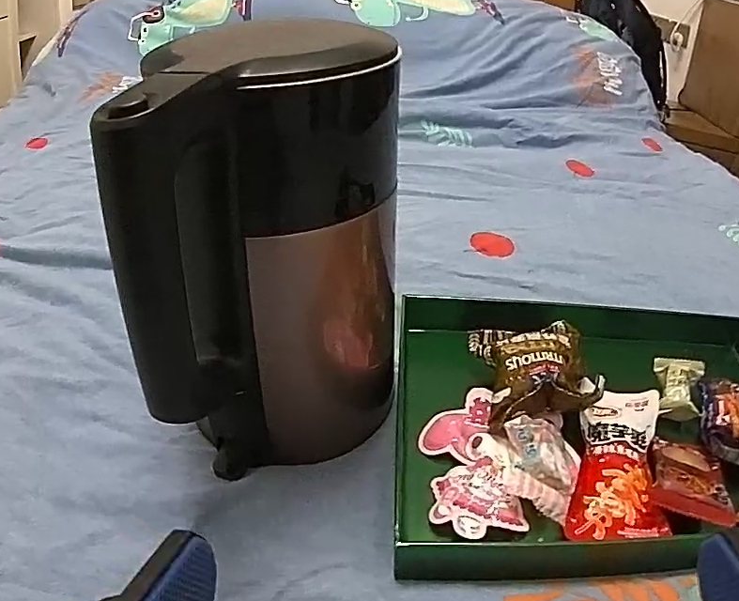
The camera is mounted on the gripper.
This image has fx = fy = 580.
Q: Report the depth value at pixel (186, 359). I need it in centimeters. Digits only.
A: 23.7
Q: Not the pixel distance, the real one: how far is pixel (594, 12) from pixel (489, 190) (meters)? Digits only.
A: 1.075
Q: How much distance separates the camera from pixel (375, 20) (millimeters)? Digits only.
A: 1118
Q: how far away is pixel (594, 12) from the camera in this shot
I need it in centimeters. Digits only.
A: 137.4
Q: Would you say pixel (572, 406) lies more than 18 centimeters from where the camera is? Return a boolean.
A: true
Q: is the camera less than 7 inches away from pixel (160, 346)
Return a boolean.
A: false
